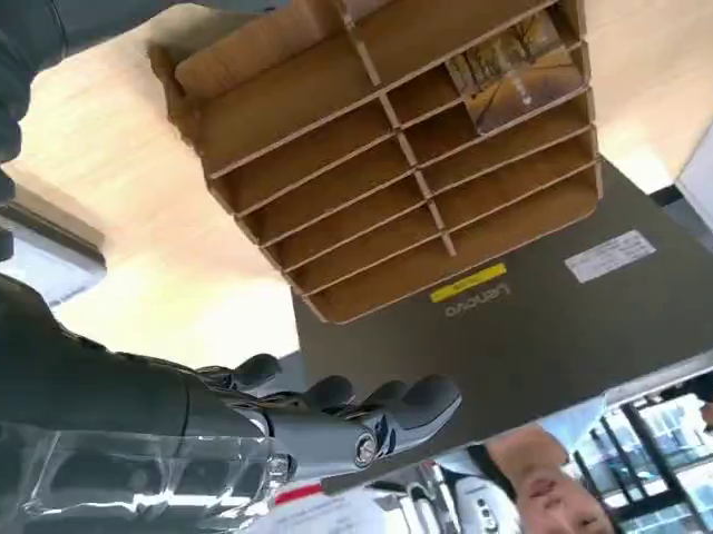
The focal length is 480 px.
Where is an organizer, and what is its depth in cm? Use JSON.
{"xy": [398, 150], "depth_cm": 27.4}
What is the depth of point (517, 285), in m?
0.44
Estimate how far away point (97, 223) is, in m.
0.37
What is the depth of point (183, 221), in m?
0.40
